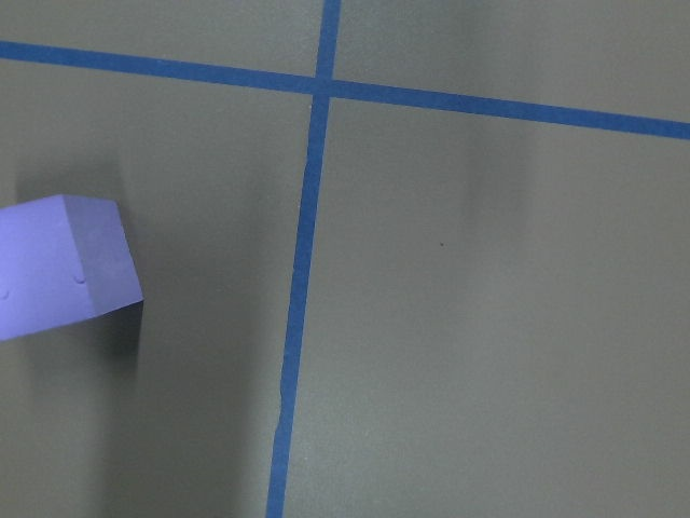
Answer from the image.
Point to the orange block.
No orange block in this image

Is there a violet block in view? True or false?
True

